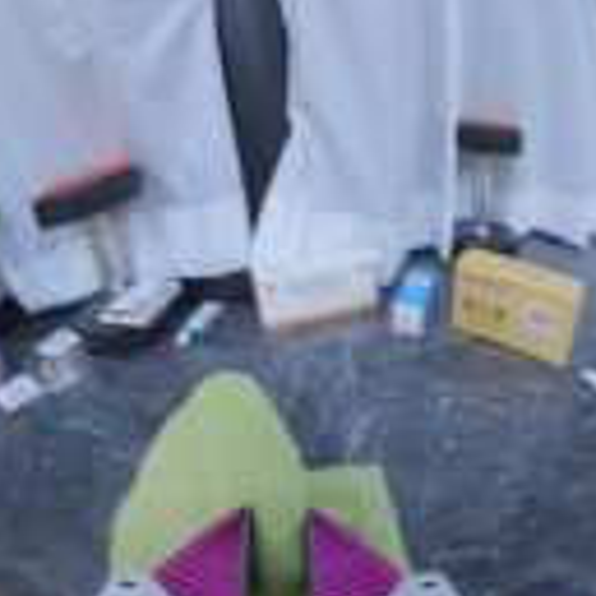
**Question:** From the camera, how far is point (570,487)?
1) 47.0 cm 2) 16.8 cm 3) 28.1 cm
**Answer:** 3

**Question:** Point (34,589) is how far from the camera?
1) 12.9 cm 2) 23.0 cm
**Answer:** 2

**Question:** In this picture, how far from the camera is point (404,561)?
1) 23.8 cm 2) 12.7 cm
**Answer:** 1

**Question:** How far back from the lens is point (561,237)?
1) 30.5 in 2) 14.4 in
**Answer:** 1

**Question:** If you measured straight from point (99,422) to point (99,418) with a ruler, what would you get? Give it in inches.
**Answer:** 0.3 in

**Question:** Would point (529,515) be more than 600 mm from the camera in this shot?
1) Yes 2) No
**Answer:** 2

